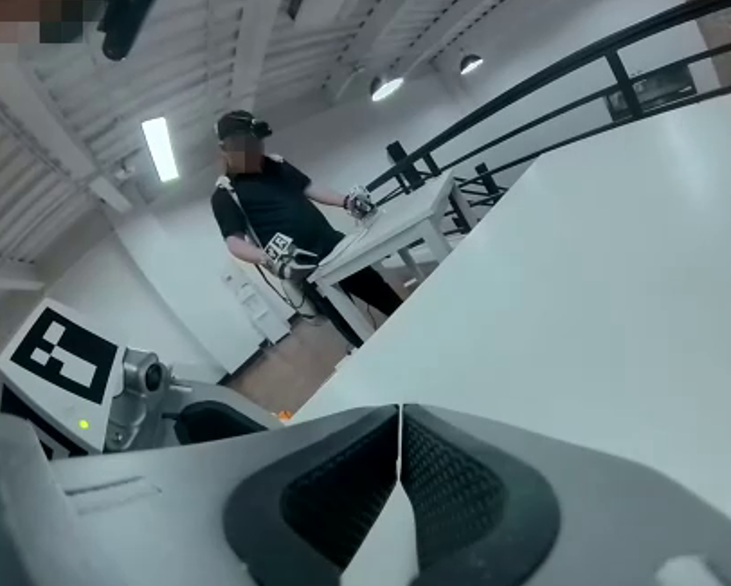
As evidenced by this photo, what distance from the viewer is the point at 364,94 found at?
4.283 m

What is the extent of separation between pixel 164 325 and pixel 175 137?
2450mm

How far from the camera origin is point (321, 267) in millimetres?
1040

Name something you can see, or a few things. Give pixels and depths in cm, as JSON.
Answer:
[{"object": "person", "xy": [254, 206], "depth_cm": 113.7}]

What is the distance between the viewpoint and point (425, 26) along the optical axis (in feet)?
11.132

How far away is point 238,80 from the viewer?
8.133 feet

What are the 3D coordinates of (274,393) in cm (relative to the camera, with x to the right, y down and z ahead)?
(-86.7, 95.0, 249.6)

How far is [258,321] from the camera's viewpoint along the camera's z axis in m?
3.828

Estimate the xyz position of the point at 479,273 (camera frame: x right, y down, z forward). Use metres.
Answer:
(0.117, -0.020, 0.262)

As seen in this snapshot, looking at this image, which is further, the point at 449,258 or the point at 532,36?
the point at 532,36

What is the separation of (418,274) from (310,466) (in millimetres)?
1744

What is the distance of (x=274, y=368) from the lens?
305.5 cm

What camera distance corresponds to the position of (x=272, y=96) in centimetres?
345.3

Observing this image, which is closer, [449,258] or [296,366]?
[449,258]

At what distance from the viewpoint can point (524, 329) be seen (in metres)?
0.164

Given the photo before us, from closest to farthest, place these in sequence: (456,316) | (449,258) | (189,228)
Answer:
(456,316), (449,258), (189,228)

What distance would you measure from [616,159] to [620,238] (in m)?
0.199

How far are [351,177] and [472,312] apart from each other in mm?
4531
